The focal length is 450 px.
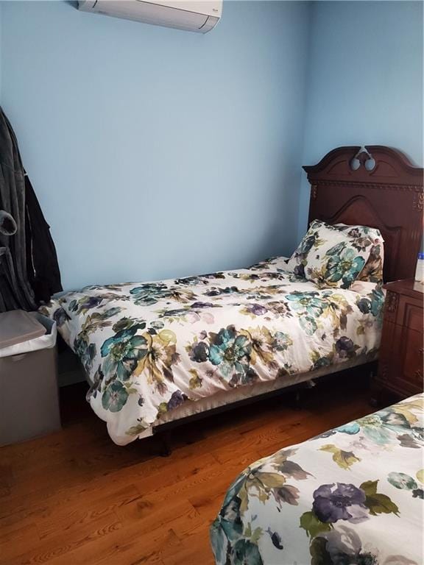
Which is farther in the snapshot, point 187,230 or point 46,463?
point 187,230

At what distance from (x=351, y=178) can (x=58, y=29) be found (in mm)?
1967

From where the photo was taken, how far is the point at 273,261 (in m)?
3.26

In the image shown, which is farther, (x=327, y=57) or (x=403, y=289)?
(x=327, y=57)

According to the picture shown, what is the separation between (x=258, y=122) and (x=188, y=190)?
2.41 ft

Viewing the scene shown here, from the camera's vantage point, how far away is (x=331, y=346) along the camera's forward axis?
237 centimetres

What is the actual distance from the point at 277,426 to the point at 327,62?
8.16ft

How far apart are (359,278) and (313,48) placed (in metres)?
1.78

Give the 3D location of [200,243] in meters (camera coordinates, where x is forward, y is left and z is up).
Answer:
(3.11, 0.08, 0.27)

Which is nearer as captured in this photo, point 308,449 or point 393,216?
point 308,449

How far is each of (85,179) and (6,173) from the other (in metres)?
0.47

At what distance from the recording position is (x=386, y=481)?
3.47ft

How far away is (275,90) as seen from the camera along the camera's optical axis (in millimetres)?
3201

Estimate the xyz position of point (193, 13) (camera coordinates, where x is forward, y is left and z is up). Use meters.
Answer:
(2.53, 0.10, 1.52)

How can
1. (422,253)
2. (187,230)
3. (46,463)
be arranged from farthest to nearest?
1. (187,230)
2. (422,253)
3. (46,463)

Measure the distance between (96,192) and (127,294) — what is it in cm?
65

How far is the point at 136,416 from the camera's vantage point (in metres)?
1.84

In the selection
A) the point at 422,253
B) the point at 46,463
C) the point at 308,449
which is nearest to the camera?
the point at 308,449

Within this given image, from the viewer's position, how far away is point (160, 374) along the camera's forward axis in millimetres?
1909

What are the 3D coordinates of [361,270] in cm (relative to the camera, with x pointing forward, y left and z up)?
(265, -89, 7)

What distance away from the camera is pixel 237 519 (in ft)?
3.75

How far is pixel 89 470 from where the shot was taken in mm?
1979

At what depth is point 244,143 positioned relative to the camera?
314 cm
